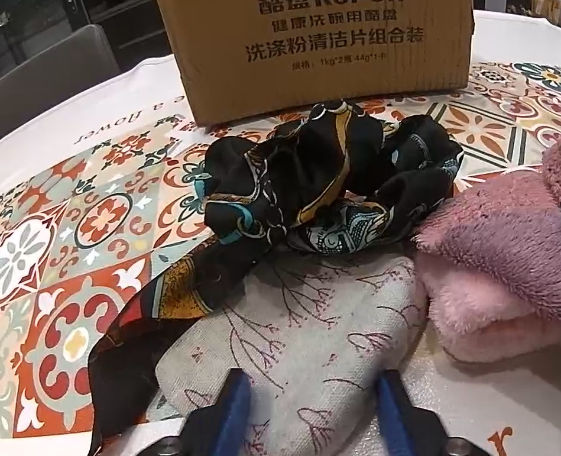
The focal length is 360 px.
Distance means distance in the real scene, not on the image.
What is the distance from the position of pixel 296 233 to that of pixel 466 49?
23.4 cm

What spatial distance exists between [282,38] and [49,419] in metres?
0.274

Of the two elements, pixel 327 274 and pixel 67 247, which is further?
pixel 67 247

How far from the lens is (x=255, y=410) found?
106mm

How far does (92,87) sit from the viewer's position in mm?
589

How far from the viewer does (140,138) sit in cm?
31.8

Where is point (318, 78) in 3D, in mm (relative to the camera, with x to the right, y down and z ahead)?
(27, -116, 263)

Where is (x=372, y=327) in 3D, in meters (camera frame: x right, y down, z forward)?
(0.030, 0.032, 0.112)

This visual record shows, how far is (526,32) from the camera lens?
44.6cm

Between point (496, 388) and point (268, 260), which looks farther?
point (268, 260)

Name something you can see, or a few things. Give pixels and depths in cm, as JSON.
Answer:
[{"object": "crumpled black patterned scarf", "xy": [317, 186], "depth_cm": 12.7}, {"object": "small grey branch-printed cushion", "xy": [292, 333], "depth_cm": 12.6}, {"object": "brown cardboard box", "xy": [317, 26], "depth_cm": 23.3}, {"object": "tile-patterned cloth", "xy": [39, 263], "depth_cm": 22.2}]

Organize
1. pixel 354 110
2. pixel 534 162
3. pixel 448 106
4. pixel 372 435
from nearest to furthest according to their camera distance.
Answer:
pixel 372 435 → pixel 354 110 → pixel 534 162 → pixel 448 106

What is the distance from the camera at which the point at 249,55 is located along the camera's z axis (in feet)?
0.805

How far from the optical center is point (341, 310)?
12.5 cm

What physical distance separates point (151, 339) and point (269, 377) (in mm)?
53

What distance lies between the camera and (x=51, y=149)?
1.253ft

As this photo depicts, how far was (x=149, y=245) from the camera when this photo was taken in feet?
0.673

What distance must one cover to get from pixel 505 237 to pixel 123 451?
163 mm
